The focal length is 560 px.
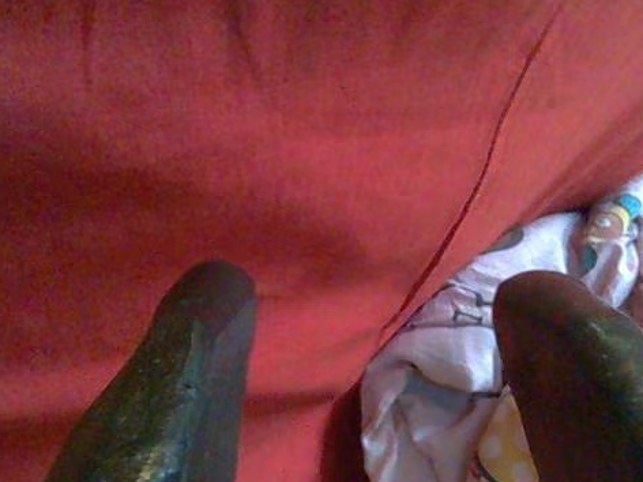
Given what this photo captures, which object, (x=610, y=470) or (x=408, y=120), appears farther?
(x=408, y=120)

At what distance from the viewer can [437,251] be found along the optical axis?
10.02 inches

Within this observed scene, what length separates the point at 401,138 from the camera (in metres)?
0.156

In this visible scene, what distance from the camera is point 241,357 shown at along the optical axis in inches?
3.66

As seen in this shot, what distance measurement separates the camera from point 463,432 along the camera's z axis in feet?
1.249

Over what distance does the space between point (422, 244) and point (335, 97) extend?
118 millimetres

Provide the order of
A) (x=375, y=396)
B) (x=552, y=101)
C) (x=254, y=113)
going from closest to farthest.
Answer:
(x=254, y=113)
(x=552, y=101)
(x=375, y=396)

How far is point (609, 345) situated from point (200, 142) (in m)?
0.081

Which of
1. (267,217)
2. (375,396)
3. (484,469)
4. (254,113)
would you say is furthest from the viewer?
(375,396)

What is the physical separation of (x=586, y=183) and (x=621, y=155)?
0.112ft

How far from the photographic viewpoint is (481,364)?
0.382 meters

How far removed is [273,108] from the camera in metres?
0.118

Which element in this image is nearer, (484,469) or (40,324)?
(40,324)

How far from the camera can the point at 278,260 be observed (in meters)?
0.162

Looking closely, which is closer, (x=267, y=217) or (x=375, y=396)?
(x=267, y=217)

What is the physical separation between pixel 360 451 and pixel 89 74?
397mm

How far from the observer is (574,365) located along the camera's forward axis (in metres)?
0.073

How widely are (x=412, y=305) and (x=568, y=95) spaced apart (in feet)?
0.464

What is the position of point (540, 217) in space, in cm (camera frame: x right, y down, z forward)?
(19.3, -2.1, 48.6)

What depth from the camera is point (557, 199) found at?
46.3 centimetres

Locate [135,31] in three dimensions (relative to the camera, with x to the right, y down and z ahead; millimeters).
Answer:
(-30, -33, 90)

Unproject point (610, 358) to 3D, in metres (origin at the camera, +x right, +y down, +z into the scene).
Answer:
(0.036, 0.015, 0.068)

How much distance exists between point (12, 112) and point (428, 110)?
0.104 m
